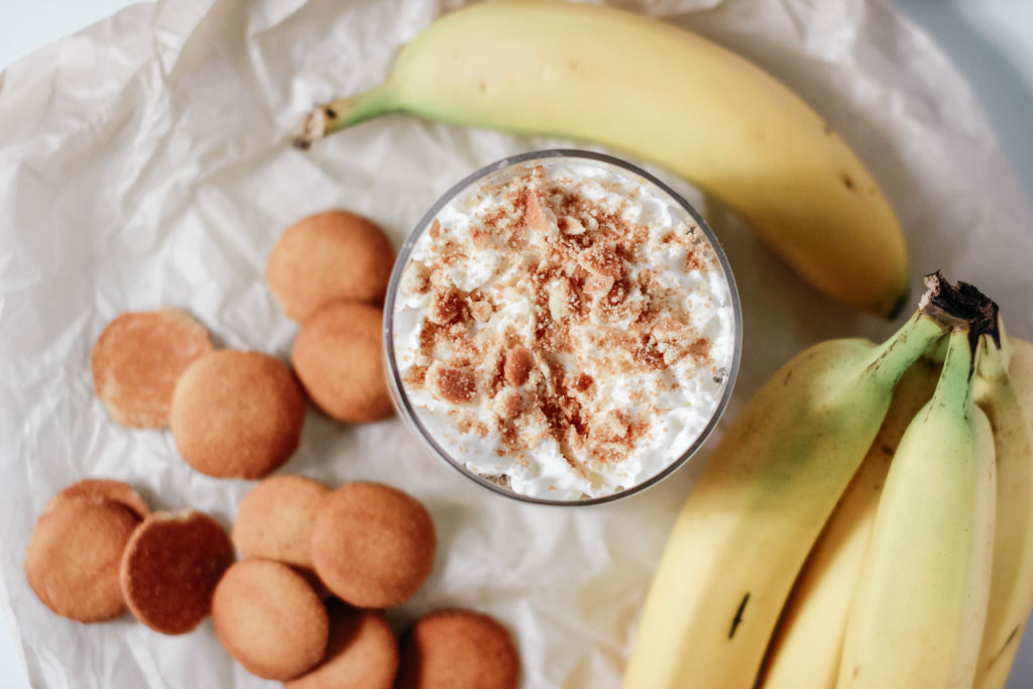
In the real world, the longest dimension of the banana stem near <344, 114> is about 3.1 cm.
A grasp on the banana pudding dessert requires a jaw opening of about 8.0 cm.
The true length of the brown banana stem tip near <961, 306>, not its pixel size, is 2.1 cm.
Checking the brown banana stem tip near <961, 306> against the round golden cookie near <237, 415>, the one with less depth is the brown banana stem tip.
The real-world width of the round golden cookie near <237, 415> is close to 3.8 cm.
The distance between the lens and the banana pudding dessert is 25.1 cm.
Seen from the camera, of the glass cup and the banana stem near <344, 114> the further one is the banana stem.
